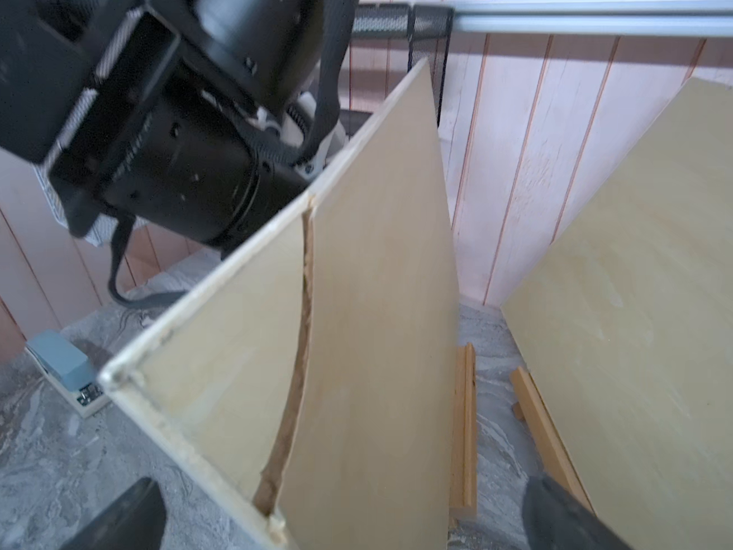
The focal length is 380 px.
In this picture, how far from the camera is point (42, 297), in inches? 22.2
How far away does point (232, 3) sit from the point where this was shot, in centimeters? 12.9
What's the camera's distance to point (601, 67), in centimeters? 46.0
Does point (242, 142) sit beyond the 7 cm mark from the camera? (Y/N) Y
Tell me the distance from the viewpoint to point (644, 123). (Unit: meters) 0.460
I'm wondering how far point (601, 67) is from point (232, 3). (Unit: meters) 0.481
